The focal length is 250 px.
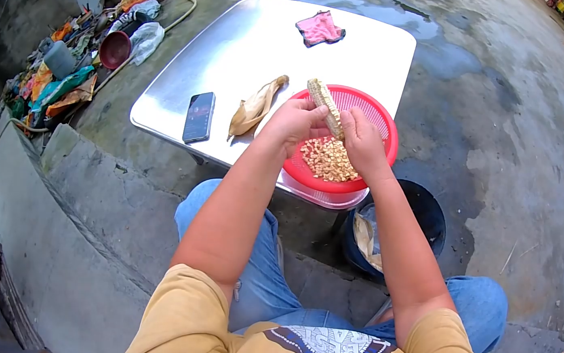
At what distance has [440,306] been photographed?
10.75 inches

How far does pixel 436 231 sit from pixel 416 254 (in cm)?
44.9

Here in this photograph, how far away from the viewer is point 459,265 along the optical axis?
2.808 feet

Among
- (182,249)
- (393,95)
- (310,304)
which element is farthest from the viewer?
(310,304)

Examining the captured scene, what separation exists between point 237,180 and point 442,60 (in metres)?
1.817

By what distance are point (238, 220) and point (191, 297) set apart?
0.123 meters

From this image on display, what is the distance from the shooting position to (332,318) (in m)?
0.411

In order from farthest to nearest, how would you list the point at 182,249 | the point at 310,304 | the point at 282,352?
the point at 310,304 > the point at 182,249 > the point at 282,352

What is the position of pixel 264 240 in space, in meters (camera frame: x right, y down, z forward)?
(-0.032, 0.112, 0.433)

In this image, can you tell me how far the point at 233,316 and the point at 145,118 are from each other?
2.000ft

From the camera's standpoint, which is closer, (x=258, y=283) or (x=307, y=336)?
(x=307, y=336)

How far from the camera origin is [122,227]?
33.54 inches

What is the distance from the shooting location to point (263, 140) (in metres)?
0.346

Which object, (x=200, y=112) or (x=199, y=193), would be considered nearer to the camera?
(x=199, y=193)

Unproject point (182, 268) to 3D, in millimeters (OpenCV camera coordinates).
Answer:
(-132, 115, 287)

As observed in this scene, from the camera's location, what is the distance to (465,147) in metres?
1.081

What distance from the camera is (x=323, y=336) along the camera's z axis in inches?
11.09

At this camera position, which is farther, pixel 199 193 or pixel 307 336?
pixel 199 193

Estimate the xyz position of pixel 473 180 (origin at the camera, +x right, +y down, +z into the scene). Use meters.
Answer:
(0.979, 0.007, 1.005)

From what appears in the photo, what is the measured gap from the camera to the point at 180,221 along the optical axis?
414mm

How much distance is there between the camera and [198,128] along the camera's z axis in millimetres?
614

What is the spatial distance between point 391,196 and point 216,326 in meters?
0.301

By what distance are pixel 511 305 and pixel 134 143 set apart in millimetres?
2188
